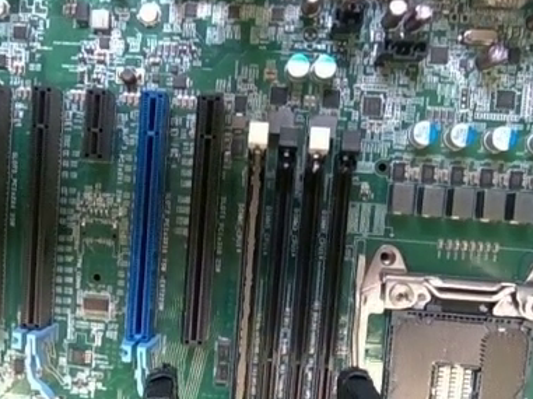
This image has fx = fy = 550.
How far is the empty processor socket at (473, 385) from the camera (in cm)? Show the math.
Physical size ~ 5.0 cm
Edges: (385, 375), (524, 391)
Size in the image = sqrt((524 - 385)**2 + (391 - 375)**2) = 140 px
Depth = focal length * physical size / size in the image = 550 * 5.0 / 140 = 19.6 cm
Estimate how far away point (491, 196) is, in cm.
19.0
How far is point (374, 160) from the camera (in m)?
0.199
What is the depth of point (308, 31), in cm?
19.8
